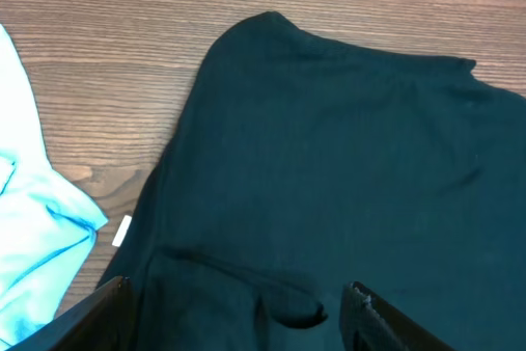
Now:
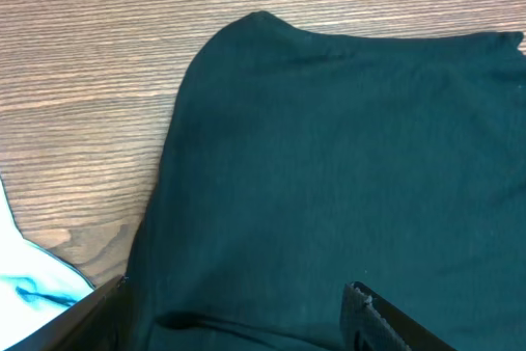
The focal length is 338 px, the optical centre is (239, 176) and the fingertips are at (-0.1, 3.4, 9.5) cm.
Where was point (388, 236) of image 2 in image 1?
[352, 209]
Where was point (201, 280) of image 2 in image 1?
[198, 224]
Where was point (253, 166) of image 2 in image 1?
[252, 138]
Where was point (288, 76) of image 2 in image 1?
[289, 68]
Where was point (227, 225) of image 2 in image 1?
[225, 183]
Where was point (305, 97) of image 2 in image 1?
[301, 86]
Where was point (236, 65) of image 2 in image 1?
[248, 53]
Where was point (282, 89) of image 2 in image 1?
[283, 78]
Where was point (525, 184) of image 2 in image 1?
[463, 181]
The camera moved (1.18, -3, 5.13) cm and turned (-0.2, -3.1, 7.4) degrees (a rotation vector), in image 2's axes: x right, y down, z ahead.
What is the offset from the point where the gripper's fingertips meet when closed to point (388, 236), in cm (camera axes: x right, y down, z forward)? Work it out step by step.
Same point in image 1: (352, 209)
Lens distortion: small
Corrected for the turn = (352, 209) rotated by (0.2, 3.1, -7.4) degrees = (376, 192)
Parallax in y = 192 - 236 = -44 px
Pixels from centre = 192 - 176 = 16 px
Depth = (focal length * move down - pixels from centre * move ahead) / parallax = (338 * (-3) - 16 * 5.13) / (-44) = (-1014 - 82.08) / (-44) = -1096.08 / (-44) = 24.9 cm
Right of the camera = (x - centre x) * depth / focal length = (388 - 239) * 24.9 / 338 = 11.0 cm
Down from the camera = (y - centre y) * depth / focal length = (236 - 176) * 24.9 / 338 = 4.4 cm
Offset = (right, down, depth) - fingertips = (11.0, 4.4, 24.9) - (-0.1, 3.4, 9.5) = (11.1, 1.0, 15.4) cm
Between the fingers? no
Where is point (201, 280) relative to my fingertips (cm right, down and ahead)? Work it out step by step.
Same point in image 1: (198, 224)
Lens distortion: small
Corrected for the turn = (198, 224) rotated by (0.2, 3.1, -7.4) degrees = (223, 226)
Parallax in y = 226 - 280 = -54 px
Pixels from centre = 226 - 176 = 50 px
Depth = (focal length * move down - pixels from centre * move ahead) / parallax = (338 * (-3) - 50 * 5.13) / (-54) = (-1014 - 256.5) / (-54) = -1270.5 / (-54) = 23.5 cm
Right of the camera = (x - centre x) * depth / focal length = (201 - 239) * 23.5 / 338 = -2.6 cm
Down from the camera = (y - centre y) * depth / focal length = (280 - 176) * 23.5 / 338 = 7.2 cm
Offset = (right, down, depth) - fingertips = (-2.6, 7.2, 23.5) - (-0.1, 3.4, 9.5) = (-2.5, 3.8, 14.0) cm
Between the fingers? no
